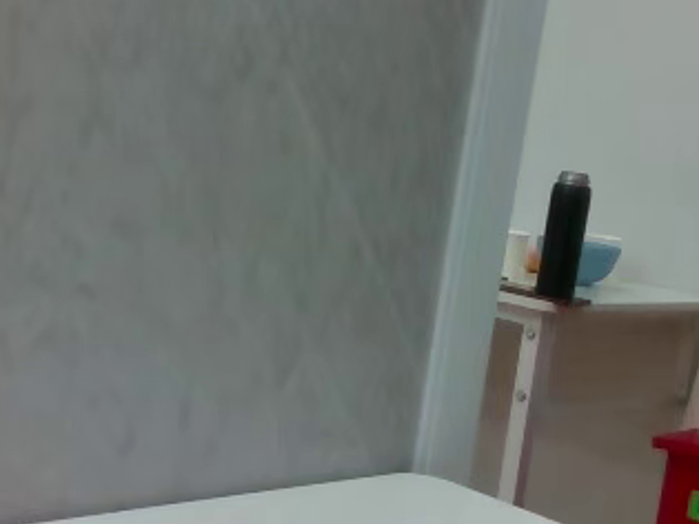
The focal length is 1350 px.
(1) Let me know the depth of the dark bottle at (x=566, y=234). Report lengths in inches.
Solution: Roughly 85.0 in.
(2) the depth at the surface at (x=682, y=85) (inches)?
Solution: Roughly 99.2 in.
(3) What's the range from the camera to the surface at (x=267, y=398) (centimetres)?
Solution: Roughly 86.2 cm.
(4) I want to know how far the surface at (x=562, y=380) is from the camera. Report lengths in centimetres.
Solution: Roughly 246.7 cm.
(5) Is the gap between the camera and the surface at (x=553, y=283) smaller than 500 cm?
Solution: Yes.
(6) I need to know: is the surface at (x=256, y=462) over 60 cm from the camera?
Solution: Yes.
